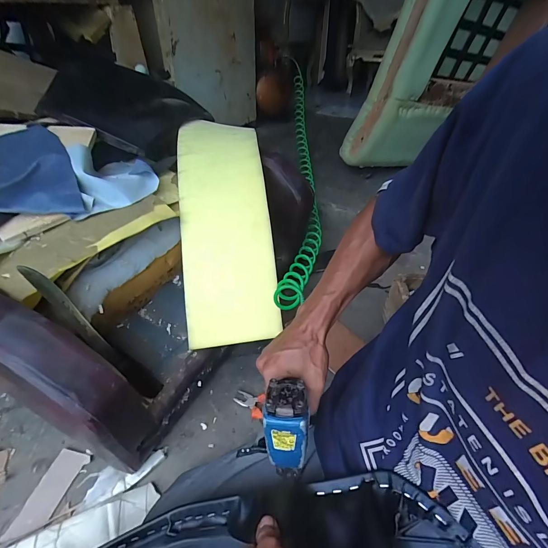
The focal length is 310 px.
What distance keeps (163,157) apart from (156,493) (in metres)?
0.774

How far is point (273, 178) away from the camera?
2.588 ft

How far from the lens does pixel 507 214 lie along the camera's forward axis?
190 millimetres

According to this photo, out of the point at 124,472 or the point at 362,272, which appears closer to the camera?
the point at 362,272

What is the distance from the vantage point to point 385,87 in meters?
1.197

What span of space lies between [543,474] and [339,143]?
60.06 inches

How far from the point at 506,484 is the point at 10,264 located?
2.351 feet

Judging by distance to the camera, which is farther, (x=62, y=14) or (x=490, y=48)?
(x=490, y=48)

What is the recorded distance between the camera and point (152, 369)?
63.9 cm

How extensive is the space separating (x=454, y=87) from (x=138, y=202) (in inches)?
48.59

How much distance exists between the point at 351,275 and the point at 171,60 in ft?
3.993

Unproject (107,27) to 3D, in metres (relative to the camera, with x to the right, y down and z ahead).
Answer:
(-0.541, -0.802, 1.013)

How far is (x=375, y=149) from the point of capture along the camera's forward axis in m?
1.237

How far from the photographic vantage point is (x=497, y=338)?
0.664ft

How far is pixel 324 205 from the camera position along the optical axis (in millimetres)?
1232

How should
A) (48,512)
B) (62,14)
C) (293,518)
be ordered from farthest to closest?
(62,14)
(48,512)
(293,518)

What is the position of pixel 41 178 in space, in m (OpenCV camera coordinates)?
(-0.455, -0.187, 0.608)

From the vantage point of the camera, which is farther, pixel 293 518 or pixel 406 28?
pixel 406 28

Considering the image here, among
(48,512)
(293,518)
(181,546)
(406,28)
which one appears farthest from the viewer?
(406,28)

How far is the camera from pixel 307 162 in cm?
140.8

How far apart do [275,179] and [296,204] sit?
0.272 feet

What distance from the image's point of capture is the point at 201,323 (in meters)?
0.676

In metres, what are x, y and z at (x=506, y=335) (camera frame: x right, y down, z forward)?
(0.146, 0.038, 0.195)
